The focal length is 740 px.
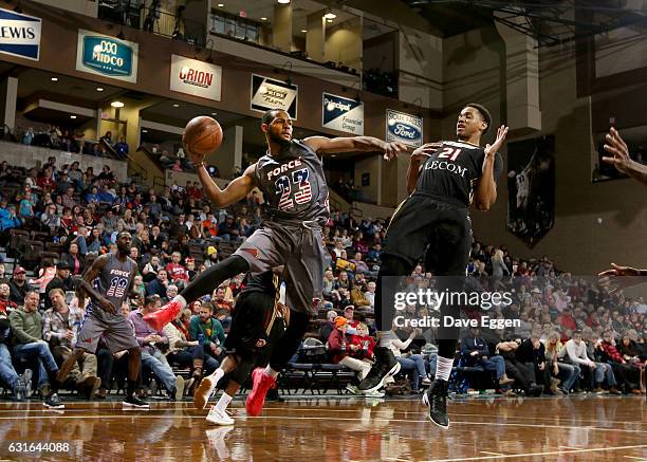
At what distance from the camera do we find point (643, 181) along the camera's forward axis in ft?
12.9

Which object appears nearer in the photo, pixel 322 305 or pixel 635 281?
pixel 635 281

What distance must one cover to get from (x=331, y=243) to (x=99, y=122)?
9545mm

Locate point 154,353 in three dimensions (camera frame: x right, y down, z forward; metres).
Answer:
(-2.25, 1.64, 9.89)

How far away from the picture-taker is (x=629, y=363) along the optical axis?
1559cm

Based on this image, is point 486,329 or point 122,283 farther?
point 486,329

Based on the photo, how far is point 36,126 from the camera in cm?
2445

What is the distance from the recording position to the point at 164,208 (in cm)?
1744

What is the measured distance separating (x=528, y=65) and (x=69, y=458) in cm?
2394

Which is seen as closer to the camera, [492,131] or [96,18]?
[96,18]

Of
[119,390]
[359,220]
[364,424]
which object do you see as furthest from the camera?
[359,220]

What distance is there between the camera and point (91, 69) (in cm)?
2023

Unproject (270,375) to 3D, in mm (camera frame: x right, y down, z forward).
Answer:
(-409, 1108, 5664)

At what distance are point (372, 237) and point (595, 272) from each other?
7317 mm

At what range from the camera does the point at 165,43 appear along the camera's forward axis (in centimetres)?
2170

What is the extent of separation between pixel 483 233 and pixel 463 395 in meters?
15.0

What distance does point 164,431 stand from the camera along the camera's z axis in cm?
518

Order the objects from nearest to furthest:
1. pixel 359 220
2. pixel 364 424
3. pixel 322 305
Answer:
pixel 364 424 < pixel 322 305 < pixel 359 220

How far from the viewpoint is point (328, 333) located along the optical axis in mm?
12070

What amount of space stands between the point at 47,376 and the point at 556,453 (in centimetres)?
659

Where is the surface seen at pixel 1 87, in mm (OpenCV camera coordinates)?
(-9134, -4080, 21000)

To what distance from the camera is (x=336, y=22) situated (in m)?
27.5

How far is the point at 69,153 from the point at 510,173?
1464 cm
